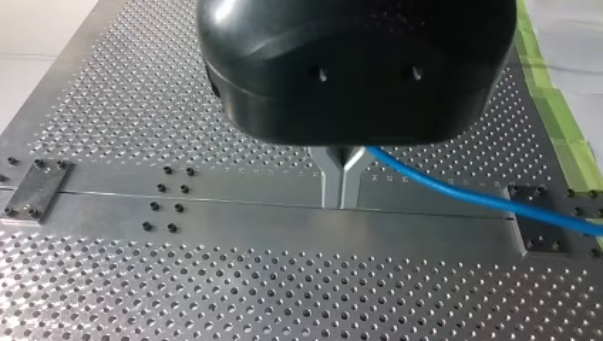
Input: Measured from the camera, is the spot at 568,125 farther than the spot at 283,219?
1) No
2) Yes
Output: 2
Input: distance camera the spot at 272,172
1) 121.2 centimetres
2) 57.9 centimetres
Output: 2
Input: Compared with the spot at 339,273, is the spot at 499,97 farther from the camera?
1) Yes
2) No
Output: 1
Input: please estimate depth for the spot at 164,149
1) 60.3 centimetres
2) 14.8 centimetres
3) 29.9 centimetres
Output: 1
